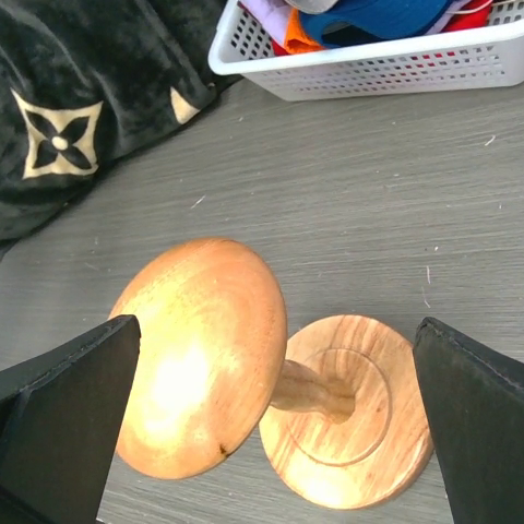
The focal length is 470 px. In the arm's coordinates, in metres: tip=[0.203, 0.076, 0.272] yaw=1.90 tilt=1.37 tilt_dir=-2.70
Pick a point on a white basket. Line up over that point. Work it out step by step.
White basket: at (483, 57)
Where the gripper would land: (455, 426)
Error right in the image ≈ 0.084 m
Error up in the image ≈ 0.269 m
Image right, in the arm's axes = (cos(yaw), sin(yaw)) = (cos(1.90), sin(1.90)) = (-0.323, 0.946)
Image up, in the arm's axes = (-sin(yaw), cos(yaw)) = (-0.946, -0.323)
Move = error right × image right + error up × image up = 0.084 × (-0.323, 0.946) + 0.269 × (-0.946, -0.323) = (-0.282, -0.007) m
New position = tip + move = (0.203, 0.076) + (-0.282, -0.007) = (-0.079, 0.069) m
Length of the move = √((-0.282)² + (-0.007)²) = 0.282 m
Lined up before moving (within 0.02 m)? 0.282 ≥ 0.02, so no
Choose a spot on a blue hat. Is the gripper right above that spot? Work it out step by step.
Blue hat: at (360, 22)
Where the gripper would land: (455, 426)
Error right in the image ≈ -0.004 m
Error up in the image ≈ 0.337 m
Image right, in the arm's axes = (cos(yaw), sin(yaw)) = (cos(1.90), sin(1.90)) = (-0.323, 0.946)
Image up, in the arm's axes = (-sin(yaw), cos(yaw)) = (-0.946, -0.323)
Move = error right × image right + error up × image up = -0.004 × (-0.323, 0.946) + 0.337 × (-0.946, -0.323) = (-0.318, -0.113) m
New position = tip + move = (0.203, 0.076) + (-0.318, -0.113) = (-0.115, -0.037) m
Length of the move = √((-0.318)² + (-0.113)²) = 0.337 m
Lined up (within 0.02 m)? 0.337 ≥ 0.02, so no
